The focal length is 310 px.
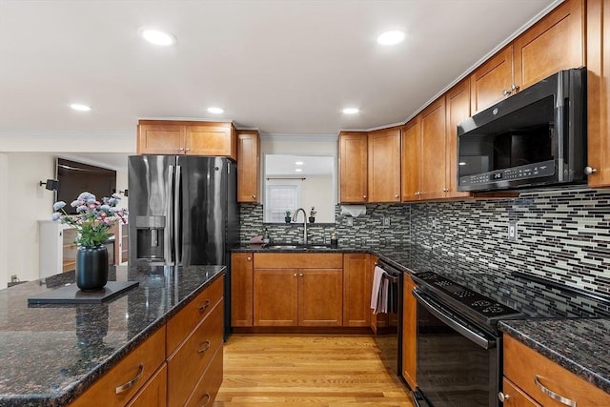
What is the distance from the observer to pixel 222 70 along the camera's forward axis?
6.83ft

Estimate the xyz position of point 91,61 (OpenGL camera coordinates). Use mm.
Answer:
(-1345, 897, -1979)

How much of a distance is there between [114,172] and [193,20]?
6.87m

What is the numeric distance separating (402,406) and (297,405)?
724 millimetres

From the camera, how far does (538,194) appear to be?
6.25 feet

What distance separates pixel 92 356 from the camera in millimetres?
871

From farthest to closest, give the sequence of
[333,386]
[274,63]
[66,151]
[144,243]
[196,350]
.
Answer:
[66,151]
[144,243]
[333,386]
[274,63]
[196,350]

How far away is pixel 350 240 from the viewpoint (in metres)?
3.92

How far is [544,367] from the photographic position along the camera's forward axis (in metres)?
1.01

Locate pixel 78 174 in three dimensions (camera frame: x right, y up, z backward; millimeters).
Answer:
(-4244, 536, -5875)

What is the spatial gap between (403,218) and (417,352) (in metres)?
2.06

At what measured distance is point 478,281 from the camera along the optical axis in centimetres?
190

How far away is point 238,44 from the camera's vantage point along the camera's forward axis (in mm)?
1754

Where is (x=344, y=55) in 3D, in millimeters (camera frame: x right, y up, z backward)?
(238, 888, -1884)

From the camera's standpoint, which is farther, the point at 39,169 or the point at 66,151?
the point at 39,169

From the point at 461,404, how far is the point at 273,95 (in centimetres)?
235

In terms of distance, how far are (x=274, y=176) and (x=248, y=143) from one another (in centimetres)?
58

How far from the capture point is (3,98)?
2.63 m

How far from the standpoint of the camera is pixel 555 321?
3.92 ft

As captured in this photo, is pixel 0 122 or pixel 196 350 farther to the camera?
pixel 0 122

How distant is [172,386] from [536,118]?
6.41ft

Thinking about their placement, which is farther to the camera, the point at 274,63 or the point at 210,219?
the point at 210,219

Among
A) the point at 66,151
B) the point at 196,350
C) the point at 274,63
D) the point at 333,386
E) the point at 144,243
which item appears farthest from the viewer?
the point at 66,151
